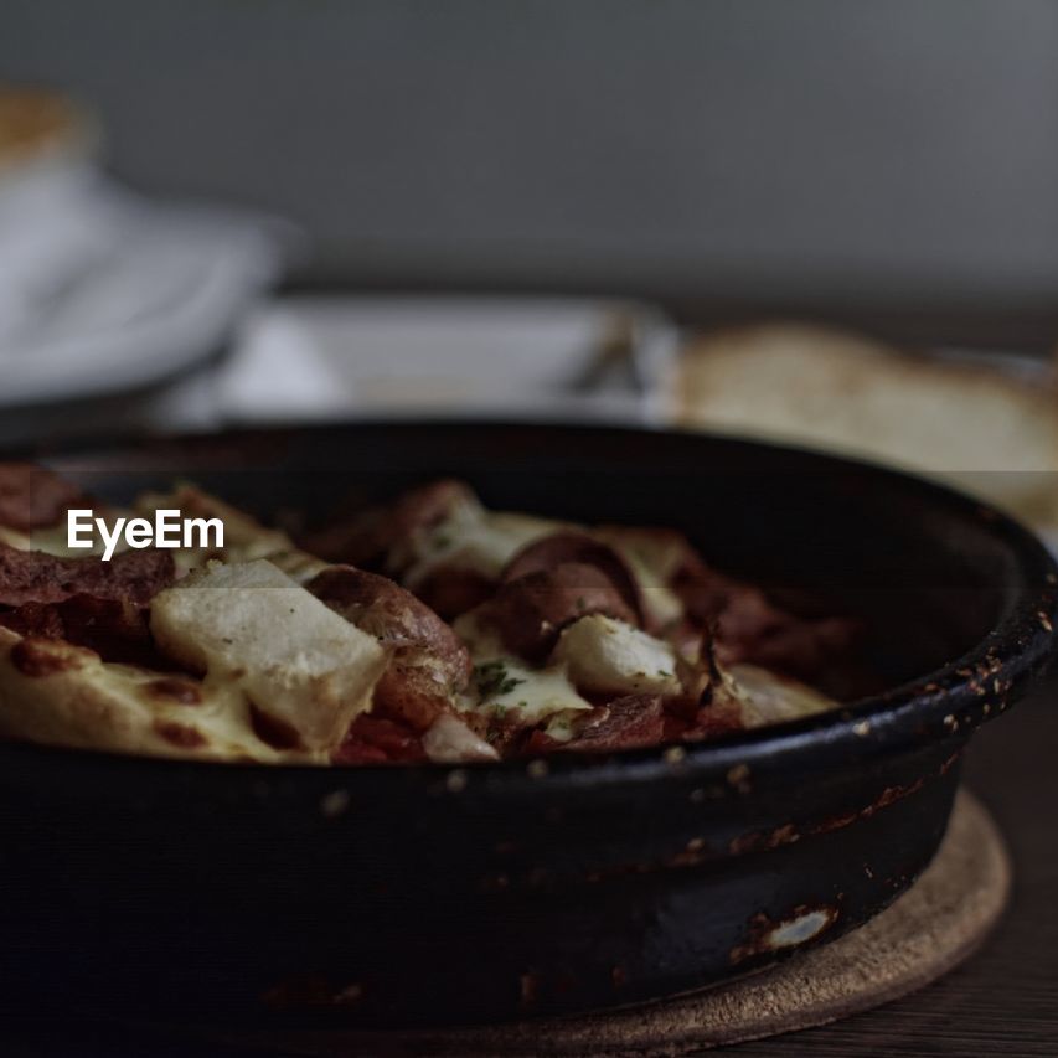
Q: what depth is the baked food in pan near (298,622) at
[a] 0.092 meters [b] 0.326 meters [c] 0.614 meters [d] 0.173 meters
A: b
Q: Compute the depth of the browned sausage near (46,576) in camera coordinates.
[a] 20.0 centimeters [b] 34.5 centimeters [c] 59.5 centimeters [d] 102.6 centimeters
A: b
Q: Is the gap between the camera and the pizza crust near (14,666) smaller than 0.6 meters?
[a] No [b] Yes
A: b
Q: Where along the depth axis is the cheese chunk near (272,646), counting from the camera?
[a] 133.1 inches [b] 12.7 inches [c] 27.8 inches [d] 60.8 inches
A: b
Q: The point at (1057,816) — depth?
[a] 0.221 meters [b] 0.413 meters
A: b
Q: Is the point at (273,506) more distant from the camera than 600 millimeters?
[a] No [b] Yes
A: a
